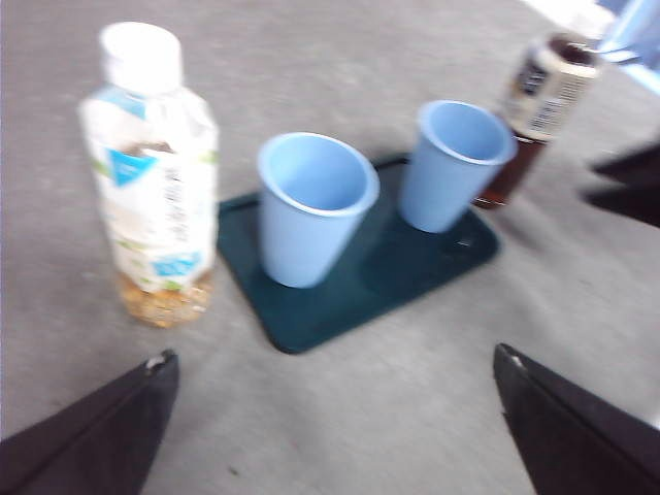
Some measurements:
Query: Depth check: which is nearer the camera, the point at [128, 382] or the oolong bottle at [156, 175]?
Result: the point at [128, 382]
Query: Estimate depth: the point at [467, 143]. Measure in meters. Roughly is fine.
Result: 0.45 m
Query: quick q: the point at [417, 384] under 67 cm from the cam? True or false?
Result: true
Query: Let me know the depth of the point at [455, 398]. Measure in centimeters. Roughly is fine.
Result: 37 cm
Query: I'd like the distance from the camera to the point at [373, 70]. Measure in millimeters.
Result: 653 mm
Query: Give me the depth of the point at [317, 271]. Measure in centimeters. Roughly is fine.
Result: 38 cm
